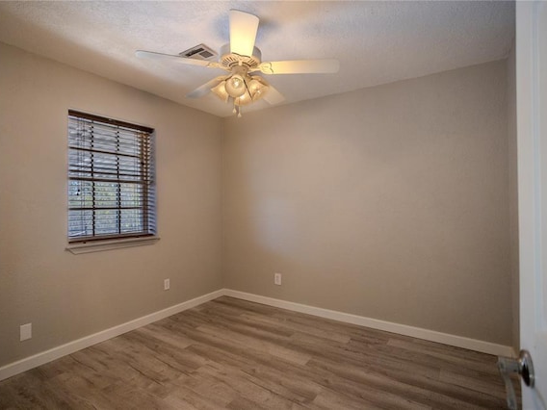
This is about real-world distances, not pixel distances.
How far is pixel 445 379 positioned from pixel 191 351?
199 centimetres

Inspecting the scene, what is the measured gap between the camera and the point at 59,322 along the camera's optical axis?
2.34 meters

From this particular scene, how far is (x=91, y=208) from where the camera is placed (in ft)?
8.45

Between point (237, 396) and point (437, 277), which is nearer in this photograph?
point (237, 396)

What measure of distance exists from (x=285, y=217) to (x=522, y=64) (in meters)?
2.92

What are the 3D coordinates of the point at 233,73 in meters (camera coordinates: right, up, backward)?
(-0.27, 0.87, -1.87)

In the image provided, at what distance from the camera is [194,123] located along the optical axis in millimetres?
3590

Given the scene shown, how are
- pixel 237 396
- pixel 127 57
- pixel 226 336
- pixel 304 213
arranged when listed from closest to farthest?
pixel 237 396
pixel 127 57
pixel 226 336
pixel 304 213

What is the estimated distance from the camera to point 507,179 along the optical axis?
2.43 metres

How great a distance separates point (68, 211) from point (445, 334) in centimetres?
353

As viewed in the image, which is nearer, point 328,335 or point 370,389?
point 370,389

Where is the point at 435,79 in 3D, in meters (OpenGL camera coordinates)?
(1.50, 1.16, -2.70)

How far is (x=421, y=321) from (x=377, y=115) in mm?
2062

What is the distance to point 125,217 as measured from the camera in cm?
292

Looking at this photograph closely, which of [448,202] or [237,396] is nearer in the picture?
[237,396]

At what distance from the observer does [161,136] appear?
319 centimetres

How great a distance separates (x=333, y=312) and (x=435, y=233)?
53.0 inches

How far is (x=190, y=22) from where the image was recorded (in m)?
1.88

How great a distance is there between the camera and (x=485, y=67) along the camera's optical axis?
2497 millimetres

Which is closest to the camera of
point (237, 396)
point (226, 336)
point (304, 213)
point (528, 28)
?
point (528, 28)

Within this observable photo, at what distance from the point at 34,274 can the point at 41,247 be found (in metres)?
0.21

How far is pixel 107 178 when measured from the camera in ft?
8.92

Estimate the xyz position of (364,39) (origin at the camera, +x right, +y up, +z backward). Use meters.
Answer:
(0.67, 1.23, -2.15)
